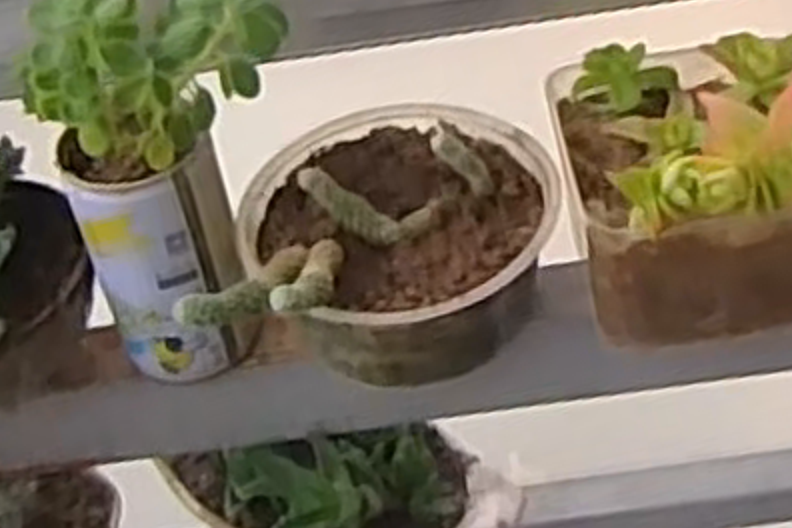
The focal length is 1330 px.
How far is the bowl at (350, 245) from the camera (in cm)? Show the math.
Edge pixels: (186, 298), (536, 298)
Actual size ≈ 15.9 cm
Size in the image = 536 − 186 = 350 px
Distance = focal length × actual size ÷ size in the image = 1330 × 15.9 ÷ 350 = 60.4 cm
